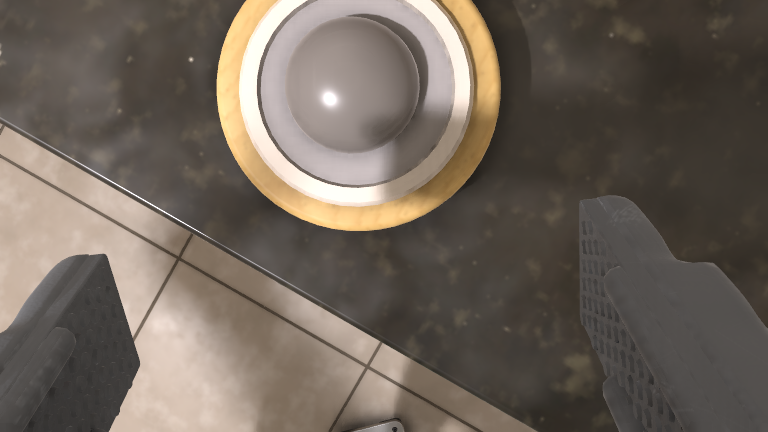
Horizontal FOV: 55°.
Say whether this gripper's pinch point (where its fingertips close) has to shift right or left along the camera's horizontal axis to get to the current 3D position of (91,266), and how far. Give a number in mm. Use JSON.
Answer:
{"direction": "left", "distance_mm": 50}

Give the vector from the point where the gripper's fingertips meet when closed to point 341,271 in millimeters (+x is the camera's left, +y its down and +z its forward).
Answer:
(9, 7, 132)

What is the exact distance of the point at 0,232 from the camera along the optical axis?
120.8 centimetres

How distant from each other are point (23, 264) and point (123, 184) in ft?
3.444

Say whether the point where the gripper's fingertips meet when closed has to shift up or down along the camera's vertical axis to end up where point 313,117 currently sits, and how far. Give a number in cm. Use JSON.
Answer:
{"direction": "up", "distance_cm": 4.6}

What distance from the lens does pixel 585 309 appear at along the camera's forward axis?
150mm

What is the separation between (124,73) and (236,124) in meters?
0.060

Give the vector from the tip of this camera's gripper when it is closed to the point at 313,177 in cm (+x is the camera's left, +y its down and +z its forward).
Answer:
(1.7, -2.8, 10.1)

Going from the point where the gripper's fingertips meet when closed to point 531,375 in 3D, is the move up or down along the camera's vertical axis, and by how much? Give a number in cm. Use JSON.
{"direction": "down", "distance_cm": 4.7}

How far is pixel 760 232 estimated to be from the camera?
278mm

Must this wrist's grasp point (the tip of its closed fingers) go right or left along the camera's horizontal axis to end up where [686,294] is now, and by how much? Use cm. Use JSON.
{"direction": "right", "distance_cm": 5.2}

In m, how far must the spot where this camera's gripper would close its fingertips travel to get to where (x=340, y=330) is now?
1.060

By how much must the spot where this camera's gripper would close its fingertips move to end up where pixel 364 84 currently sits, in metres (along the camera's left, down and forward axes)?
(-0.001, -0.056, 0.081)

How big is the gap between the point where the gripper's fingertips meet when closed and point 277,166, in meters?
0.109

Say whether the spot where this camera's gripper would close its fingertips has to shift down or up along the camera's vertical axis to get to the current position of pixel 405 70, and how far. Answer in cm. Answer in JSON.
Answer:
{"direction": "up", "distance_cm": 6.2}

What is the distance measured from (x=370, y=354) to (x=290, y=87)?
991mm

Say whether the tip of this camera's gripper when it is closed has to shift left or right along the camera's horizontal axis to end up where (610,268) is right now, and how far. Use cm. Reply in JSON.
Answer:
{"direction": "right", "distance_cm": 4.6}

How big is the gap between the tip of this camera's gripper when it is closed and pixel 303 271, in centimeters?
13.5

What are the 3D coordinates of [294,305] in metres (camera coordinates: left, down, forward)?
(0.146, 0.146, 1.197)

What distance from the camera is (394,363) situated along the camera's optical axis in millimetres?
1196
